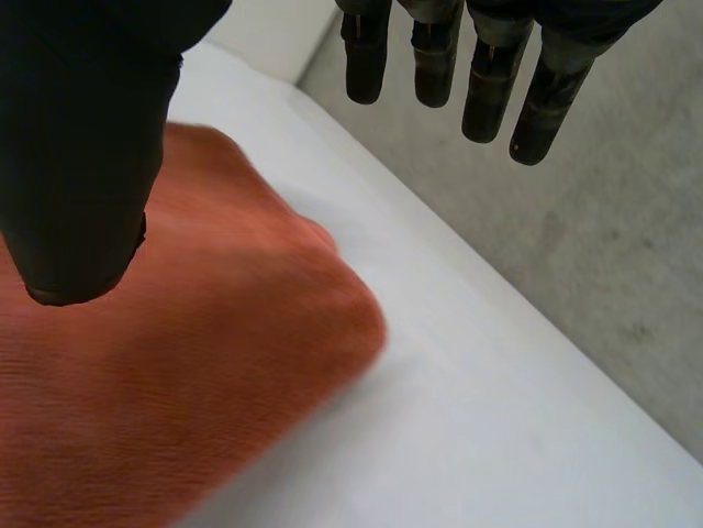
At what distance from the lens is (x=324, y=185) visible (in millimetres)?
522

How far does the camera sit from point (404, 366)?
1.029ft

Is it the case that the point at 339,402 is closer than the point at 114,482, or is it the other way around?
the point at 114,482

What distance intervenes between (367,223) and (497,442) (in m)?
0.274

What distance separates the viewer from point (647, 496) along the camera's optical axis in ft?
1.237

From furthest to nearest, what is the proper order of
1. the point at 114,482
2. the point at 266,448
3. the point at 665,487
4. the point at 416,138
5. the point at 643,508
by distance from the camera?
the point at 416,138, the point at 665,487, the point at 643,508, the point at 266,448, the point at 114,482

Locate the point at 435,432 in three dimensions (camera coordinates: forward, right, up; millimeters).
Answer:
(275, 56, -110)

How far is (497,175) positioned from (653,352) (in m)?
0.334

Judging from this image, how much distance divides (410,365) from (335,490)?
0.434ft

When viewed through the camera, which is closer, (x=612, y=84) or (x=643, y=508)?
(x=643, y=508)

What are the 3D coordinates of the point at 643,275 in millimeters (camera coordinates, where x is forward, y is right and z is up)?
(583, 402, -21)

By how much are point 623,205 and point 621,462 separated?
1.156 feet

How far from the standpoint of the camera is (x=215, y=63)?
0.663 m

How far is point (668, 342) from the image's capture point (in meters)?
0.567

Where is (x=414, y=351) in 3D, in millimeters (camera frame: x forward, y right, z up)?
(340, 53, -71)

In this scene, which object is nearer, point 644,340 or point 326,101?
point 644,340

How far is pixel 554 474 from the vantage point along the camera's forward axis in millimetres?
317

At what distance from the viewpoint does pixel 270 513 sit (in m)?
0.175

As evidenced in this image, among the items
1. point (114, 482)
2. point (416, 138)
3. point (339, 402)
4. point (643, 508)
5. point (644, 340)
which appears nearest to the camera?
point (114, 482)

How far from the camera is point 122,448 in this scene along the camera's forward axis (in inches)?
6.11

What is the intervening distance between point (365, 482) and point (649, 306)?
0.543 metres

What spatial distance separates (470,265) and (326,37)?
58.4cm

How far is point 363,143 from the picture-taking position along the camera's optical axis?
2.783ft
